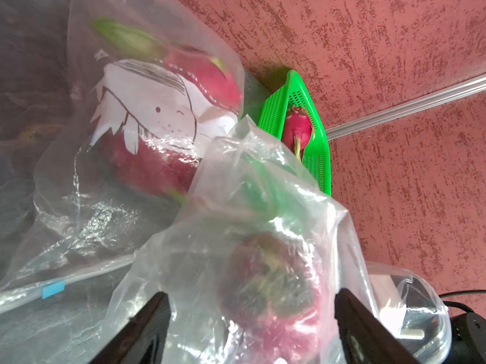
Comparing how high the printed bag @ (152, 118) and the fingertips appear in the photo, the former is higher.
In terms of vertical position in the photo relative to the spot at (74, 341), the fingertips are further up.
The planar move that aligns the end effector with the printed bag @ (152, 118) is 3.3 in left and 1.8 in up.
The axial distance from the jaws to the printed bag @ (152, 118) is 4.9 in.
